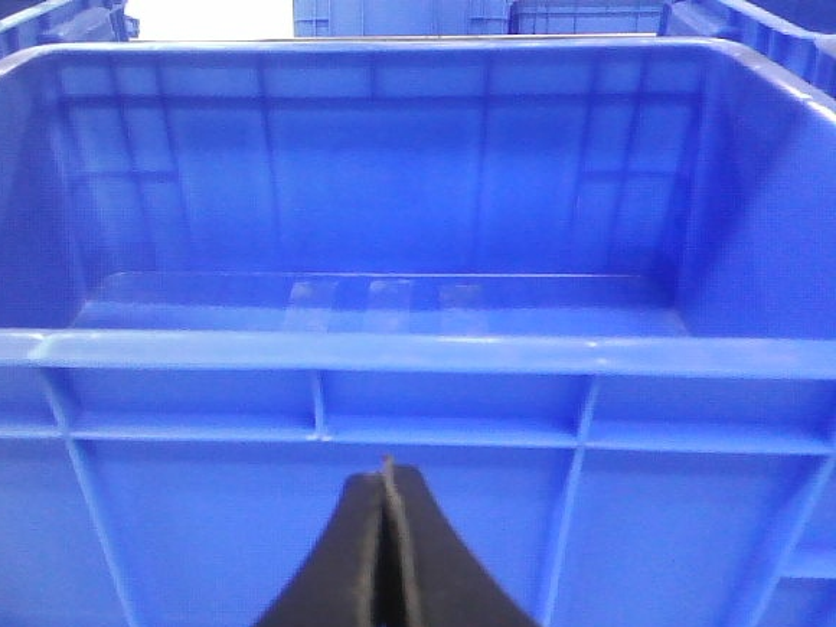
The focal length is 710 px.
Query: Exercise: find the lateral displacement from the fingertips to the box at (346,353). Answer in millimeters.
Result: 9 mm to the left
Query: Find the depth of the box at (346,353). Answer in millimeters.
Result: 170 mm
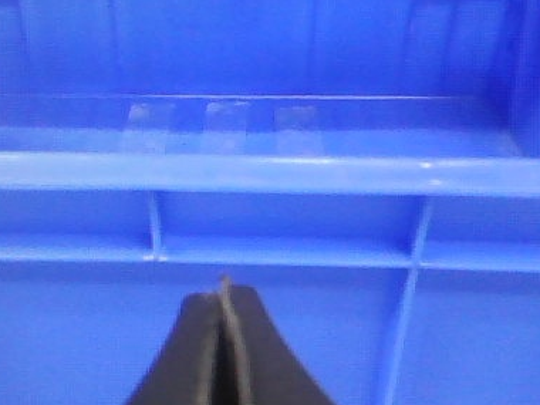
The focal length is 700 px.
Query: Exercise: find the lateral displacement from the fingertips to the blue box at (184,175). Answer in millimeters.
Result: 9 mm to the left
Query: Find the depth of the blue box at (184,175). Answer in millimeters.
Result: 169 mm
